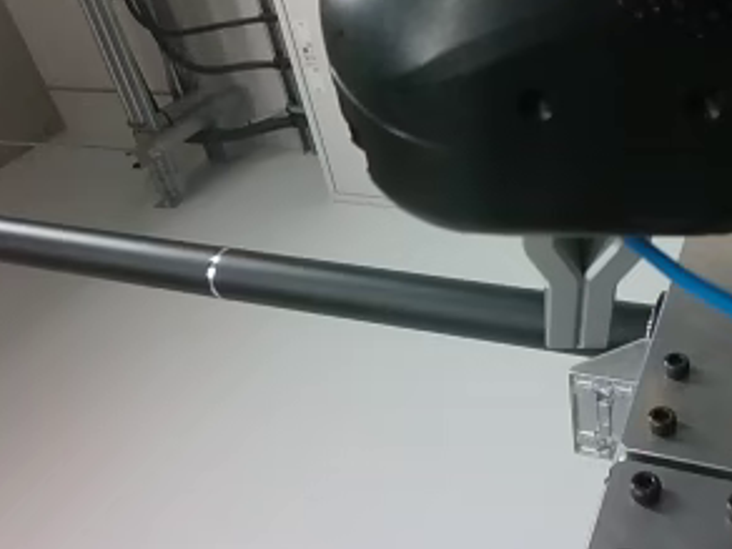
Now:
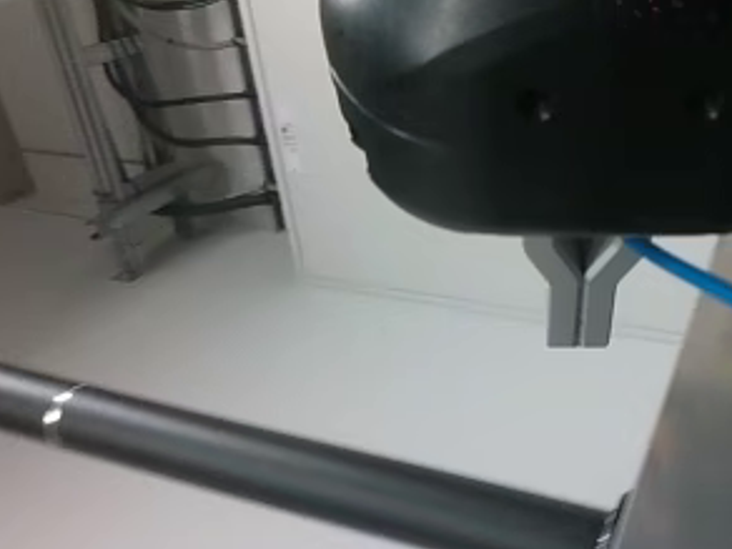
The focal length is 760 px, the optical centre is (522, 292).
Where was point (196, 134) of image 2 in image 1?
[218, 60]
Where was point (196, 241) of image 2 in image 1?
[230, 166]
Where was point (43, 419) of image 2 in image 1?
[207, 274]
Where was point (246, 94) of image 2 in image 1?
[263, 17]
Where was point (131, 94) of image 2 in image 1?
[153, 24]
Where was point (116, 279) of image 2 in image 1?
[159, 206]
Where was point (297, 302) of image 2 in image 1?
[331, 217]
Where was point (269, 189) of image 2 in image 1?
[293, 111]
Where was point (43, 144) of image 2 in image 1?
[70, 81]
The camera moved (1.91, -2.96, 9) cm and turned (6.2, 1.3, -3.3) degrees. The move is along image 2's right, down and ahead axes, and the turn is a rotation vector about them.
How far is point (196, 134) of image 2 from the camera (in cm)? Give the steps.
Same point in image 1: (218, 60)
Lens distortion: small
With the camera's turn undone = (218, 60) rotated by (-6.2, -1.3, 3.3) degrees = (218, 129)
Parallax in x = 218 - 196 = 22 px
Pixels from centre = 218 - 522 = -304 px
Depth = (focal length * move right - pixels from centre * move ahead) / parallax = (760 * 1.91 - (-304) * 9) / 22 = (1451.6 - (-2736)) / 22 = 4187.6 / 22 = 190.3 cm
